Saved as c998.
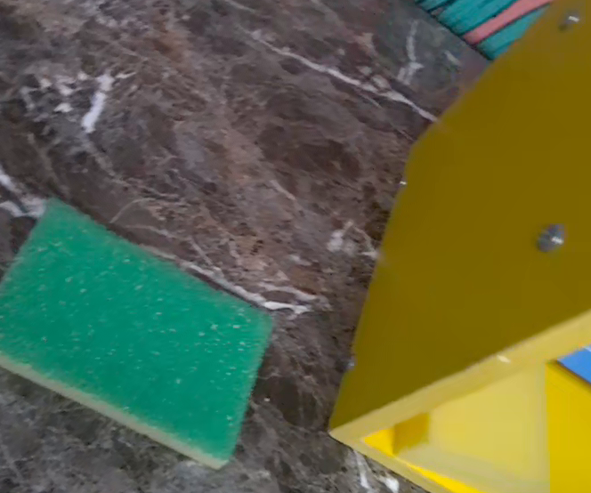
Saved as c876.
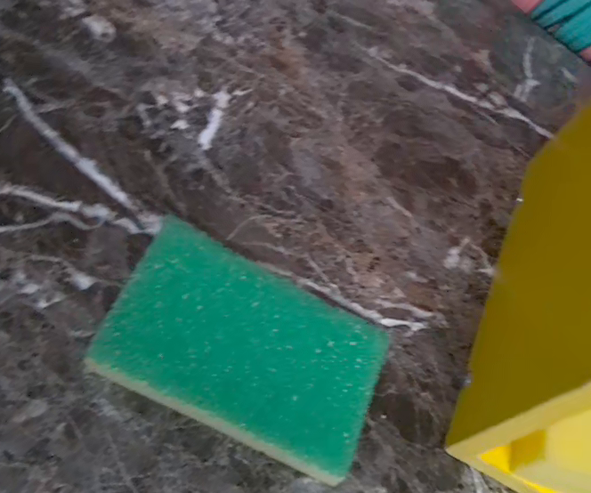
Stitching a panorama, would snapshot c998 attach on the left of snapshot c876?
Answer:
no
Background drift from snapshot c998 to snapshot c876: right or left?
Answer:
right
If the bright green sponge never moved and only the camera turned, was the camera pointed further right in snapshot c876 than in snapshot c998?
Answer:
no
